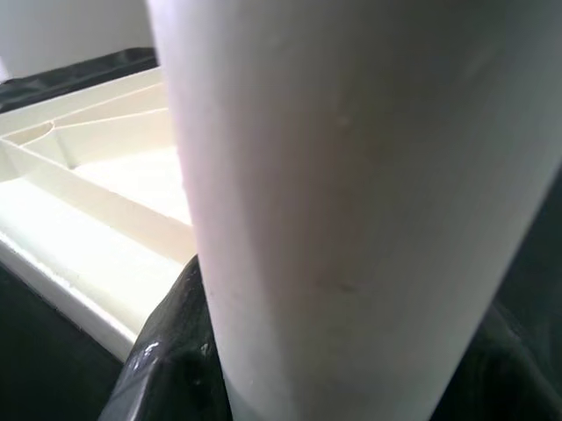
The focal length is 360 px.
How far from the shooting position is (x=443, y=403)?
0.198 ft

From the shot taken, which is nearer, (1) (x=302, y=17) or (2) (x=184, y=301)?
(1) (x=302, y=17)

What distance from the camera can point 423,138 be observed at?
0.043 m

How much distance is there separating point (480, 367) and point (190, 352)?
0.047m

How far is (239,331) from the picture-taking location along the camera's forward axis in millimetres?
56

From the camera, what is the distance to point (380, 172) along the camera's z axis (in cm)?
4.5

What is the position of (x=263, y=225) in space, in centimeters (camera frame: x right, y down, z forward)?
(-0.2, 0.3, 5.2)

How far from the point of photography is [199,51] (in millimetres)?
45

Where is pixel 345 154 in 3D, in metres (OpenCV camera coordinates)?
(0.008, -0.006, 0.044)

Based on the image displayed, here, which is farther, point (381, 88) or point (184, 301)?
point (184, 301)

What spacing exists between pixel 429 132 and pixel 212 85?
0.091 feet

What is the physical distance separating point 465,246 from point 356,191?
1.9 cm

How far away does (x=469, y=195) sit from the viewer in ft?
0.153

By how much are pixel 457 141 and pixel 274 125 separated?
0.022 m

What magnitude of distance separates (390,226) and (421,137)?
0.041ft

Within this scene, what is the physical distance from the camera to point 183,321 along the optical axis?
61 mm

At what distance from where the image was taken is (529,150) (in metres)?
0.046

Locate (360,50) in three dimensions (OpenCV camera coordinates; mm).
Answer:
(9, -17, 39)

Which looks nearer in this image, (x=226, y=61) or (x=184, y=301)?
(x=226, y=61)

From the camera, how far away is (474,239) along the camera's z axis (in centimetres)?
5.1
